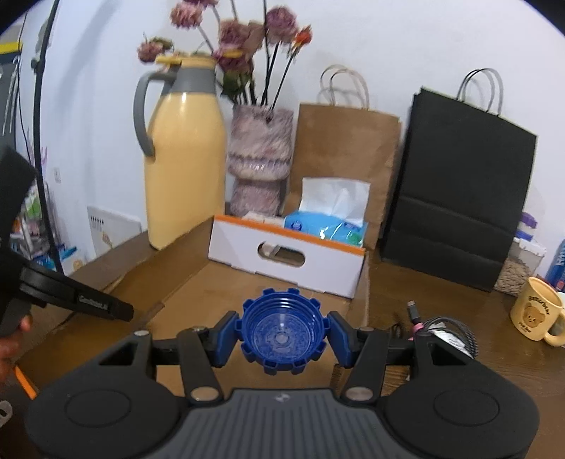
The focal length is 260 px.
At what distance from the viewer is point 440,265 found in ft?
1.417

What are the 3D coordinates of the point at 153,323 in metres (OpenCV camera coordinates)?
(-0.148, 0.079, 0.268)

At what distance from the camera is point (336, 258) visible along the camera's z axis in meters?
0.344

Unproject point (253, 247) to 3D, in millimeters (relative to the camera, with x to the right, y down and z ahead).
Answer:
(-42, -10, 374)

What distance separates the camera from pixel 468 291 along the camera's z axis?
40.6 cm

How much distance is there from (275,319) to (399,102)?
0.522 m

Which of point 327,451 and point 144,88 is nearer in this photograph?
point 327,451

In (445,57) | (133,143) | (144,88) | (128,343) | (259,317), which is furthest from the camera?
(133,143)

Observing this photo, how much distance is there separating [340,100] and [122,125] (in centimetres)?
74.4

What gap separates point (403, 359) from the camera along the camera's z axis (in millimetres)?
87

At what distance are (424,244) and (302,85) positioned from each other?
417mm

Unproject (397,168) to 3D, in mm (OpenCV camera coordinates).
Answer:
(233, -173, 477)

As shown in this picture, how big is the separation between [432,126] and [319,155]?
0.760ft

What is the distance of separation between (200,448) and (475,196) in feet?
1.654

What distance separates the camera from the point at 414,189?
406 mm

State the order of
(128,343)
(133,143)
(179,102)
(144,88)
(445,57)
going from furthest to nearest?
(133,143) > (445,57) > (179,102) > (144,88) > (128,343)

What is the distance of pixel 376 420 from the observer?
0.046 m

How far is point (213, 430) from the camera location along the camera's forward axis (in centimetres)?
4.3

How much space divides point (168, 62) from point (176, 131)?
113mm

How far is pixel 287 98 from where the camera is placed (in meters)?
0.515

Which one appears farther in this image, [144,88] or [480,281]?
[480,281]

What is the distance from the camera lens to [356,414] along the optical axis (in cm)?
4.8

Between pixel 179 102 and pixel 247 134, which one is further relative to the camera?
pixel 247 134
